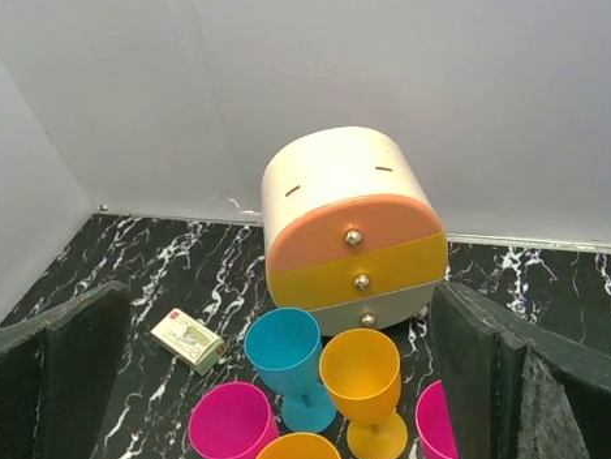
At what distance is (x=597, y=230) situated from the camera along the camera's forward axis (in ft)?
2.54

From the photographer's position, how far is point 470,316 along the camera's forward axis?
0.12m

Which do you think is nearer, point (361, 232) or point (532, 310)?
point (361, 232)

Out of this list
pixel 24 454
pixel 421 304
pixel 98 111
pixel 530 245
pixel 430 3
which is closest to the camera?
pixel 24 454

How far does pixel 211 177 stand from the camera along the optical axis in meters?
0.97

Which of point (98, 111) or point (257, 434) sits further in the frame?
point (98, 111)

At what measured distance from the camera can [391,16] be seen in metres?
0.66

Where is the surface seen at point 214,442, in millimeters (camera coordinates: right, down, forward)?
(-96, 224, 535)

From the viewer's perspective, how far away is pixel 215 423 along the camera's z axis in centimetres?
54.0

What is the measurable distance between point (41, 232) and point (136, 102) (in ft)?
1.14

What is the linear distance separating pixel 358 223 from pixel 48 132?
0.74 metres

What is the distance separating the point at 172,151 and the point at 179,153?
14mm

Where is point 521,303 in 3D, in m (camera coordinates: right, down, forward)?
(0.309, 0.105, 0.728)

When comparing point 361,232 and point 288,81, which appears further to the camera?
point 288,81

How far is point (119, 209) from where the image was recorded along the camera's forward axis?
1103mm

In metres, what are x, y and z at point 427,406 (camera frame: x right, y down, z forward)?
(0.118, 0.170, 0.490)

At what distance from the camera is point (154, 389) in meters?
0.75

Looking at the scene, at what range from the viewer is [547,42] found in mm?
621

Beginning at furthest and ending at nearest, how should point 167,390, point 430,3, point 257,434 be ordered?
1. point 167,390
2. point 430,3
3. point 257,434

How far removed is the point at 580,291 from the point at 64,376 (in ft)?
2.50

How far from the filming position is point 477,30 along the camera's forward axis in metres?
0.64

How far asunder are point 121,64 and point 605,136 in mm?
742

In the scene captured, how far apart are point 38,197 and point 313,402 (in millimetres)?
699
